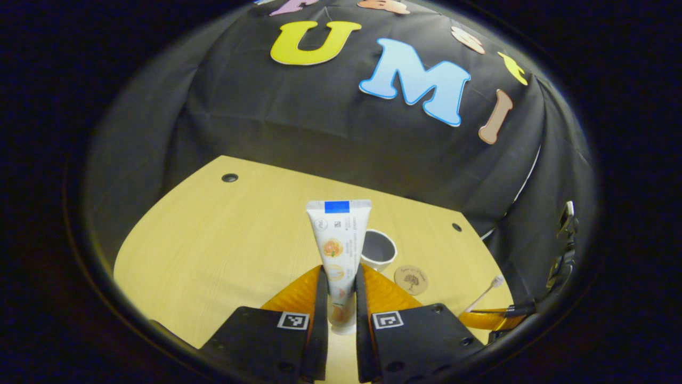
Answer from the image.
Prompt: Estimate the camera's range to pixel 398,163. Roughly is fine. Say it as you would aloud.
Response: Five hundred seventy-five millimetres

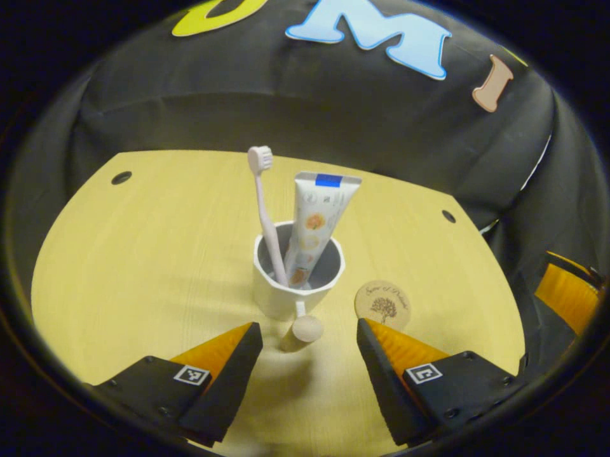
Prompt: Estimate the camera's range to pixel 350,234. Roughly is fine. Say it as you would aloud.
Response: Three hundred fifty-three millimetres

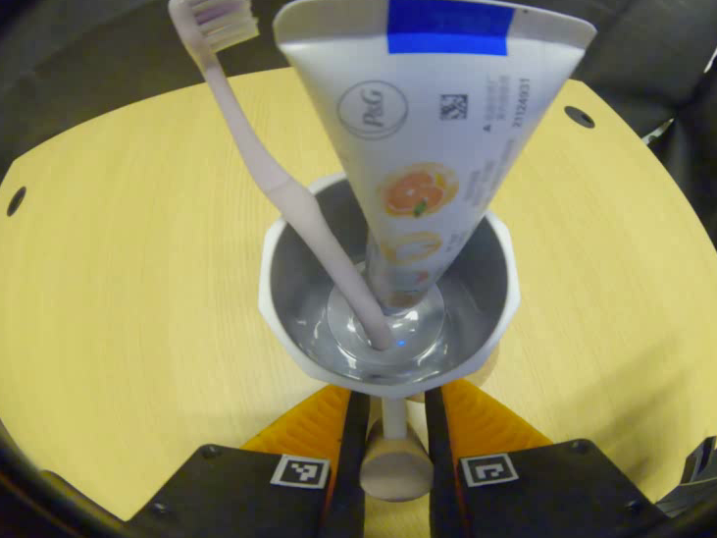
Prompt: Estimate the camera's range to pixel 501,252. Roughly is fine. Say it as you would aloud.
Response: Ninety-two millimetres

